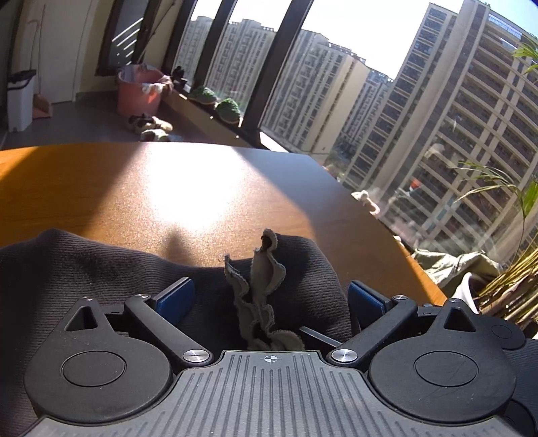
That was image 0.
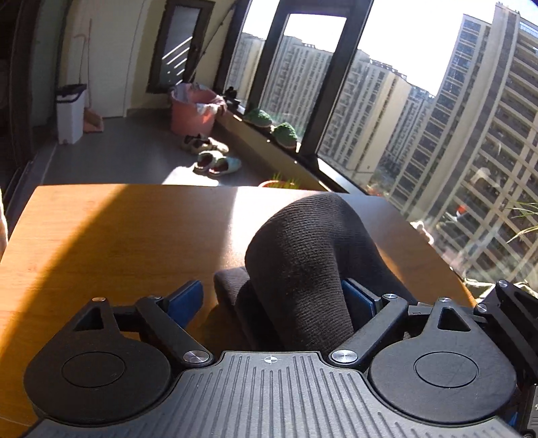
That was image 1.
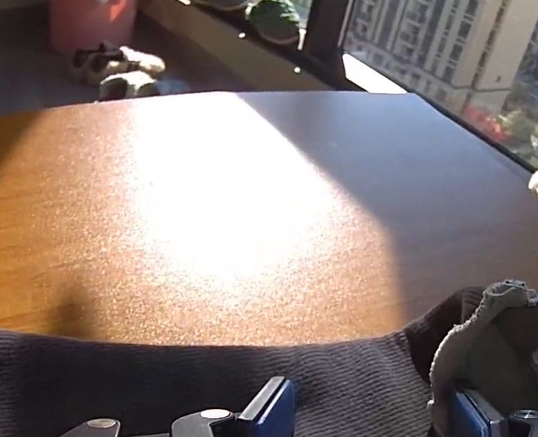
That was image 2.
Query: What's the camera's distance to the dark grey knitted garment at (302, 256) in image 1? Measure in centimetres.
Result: 14.1
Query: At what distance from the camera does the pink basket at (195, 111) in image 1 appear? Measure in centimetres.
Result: 164.4
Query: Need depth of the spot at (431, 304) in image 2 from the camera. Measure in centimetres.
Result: 22.7
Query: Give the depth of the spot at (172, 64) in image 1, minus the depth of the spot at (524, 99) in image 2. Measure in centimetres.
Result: 84.5
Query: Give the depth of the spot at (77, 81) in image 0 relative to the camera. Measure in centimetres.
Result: 144.5
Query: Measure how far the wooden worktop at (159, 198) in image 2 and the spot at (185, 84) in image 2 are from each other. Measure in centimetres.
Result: 144.5
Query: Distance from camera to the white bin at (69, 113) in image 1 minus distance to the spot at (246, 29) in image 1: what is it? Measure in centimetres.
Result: -67.9
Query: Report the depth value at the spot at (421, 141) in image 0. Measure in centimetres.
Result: 89.0
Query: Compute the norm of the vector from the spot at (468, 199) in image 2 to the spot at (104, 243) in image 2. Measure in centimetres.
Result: 21.7
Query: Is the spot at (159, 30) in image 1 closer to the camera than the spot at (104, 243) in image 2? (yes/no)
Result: No.
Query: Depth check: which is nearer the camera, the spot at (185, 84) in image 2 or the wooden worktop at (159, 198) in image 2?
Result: wooden worktop at (159, 198) in image 2
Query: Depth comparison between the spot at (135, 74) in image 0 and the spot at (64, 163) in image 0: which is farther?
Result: spot at (135, 74) in image 0
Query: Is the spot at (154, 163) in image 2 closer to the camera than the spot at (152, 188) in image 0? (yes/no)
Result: No.
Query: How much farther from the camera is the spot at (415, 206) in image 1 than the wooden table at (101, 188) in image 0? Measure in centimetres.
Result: 85.2
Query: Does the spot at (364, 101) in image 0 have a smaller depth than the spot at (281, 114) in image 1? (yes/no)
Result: Yes.
